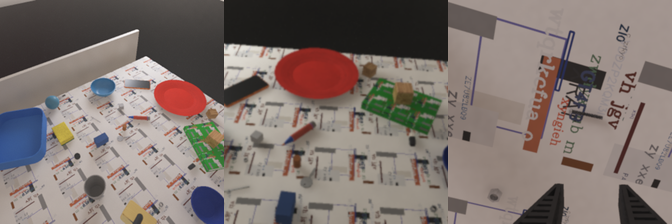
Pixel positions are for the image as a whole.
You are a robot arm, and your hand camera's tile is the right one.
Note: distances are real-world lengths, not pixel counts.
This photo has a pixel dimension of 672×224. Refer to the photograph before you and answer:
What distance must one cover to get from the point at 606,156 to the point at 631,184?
33 millimetres

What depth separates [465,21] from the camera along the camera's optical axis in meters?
0.185

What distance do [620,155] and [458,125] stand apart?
12.4 cm

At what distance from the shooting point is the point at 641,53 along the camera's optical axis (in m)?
0.180

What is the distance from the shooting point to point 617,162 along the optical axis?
0.700 ft

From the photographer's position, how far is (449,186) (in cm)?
23.7

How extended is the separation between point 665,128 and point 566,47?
93mm

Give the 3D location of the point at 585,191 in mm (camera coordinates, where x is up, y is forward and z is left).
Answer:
(-65, 227, -21)

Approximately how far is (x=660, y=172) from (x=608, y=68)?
0.310 feet

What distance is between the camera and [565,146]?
21.2 cm

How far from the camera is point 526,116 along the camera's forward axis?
206mm

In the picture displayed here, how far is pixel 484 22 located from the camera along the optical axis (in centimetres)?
18.4

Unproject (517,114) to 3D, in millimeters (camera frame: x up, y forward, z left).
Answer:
(-2, 206, 30)

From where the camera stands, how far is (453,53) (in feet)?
0.635
